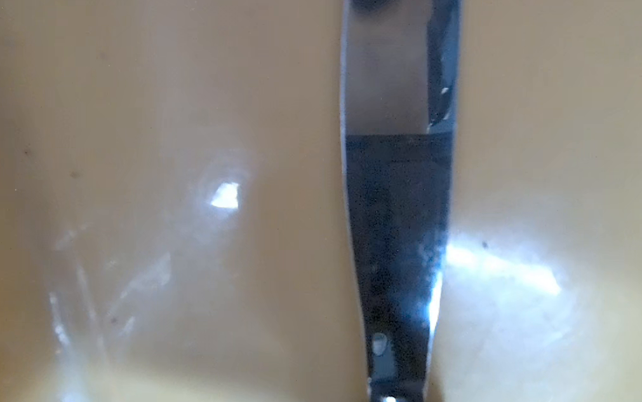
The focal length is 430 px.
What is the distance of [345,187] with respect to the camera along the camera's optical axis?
6.7 cm

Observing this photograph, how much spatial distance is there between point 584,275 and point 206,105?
69 mm

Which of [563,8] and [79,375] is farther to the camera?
[79,375]

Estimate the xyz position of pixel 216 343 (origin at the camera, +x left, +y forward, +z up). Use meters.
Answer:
(0.018, 0.084, -0.025)

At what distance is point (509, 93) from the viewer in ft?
0.19

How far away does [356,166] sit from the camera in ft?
0.22

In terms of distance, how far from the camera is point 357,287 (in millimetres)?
76

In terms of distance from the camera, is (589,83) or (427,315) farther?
(427,315)

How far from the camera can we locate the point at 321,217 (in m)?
0.07

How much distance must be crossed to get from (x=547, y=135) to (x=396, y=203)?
0.03 m

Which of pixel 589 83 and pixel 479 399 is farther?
pixel 479 399

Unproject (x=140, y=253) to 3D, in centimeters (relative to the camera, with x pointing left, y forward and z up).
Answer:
(2.9, 7.7, -0.8)

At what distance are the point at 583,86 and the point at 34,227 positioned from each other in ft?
0.28

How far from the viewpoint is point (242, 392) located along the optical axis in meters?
0.09

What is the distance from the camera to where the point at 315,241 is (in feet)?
0.24

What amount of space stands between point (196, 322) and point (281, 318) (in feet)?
0.05

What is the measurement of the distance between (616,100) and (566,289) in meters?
0.03

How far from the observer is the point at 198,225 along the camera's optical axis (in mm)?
73

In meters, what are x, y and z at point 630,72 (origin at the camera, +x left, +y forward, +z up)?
(-0.045, 0.056, 0.017)

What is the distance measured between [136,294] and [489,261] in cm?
6.2

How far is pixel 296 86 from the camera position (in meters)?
0.06
